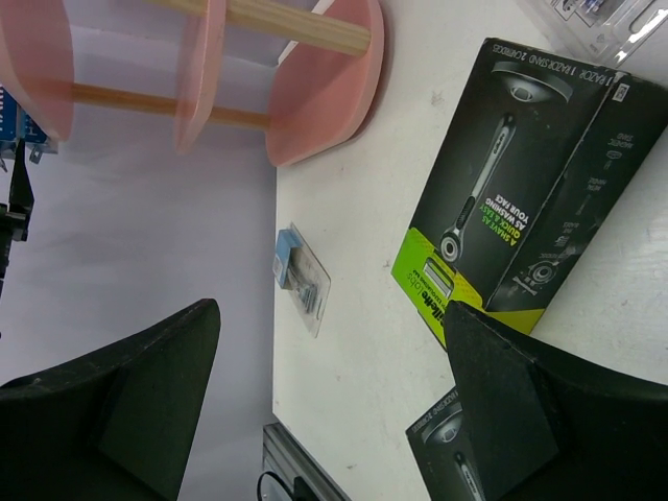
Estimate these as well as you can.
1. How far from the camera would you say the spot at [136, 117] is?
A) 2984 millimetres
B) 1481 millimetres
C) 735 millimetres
C
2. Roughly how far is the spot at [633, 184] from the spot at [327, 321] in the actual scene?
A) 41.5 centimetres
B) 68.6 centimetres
A
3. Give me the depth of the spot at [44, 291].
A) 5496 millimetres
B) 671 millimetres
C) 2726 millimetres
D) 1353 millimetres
B
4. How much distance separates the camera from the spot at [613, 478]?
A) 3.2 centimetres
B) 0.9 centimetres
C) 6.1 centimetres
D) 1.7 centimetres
C
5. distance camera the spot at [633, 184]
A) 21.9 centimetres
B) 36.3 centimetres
A
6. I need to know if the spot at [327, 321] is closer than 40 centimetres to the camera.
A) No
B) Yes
A
